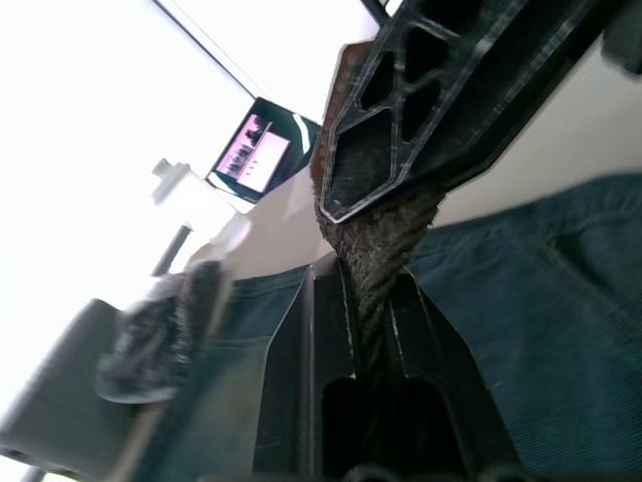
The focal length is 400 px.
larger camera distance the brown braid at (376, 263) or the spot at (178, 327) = spot at (178, 327)
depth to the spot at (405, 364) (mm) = 60
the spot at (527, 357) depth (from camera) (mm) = 182
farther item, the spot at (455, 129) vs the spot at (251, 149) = spot at (251, 149)
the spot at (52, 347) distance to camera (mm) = 447
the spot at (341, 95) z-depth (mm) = 76
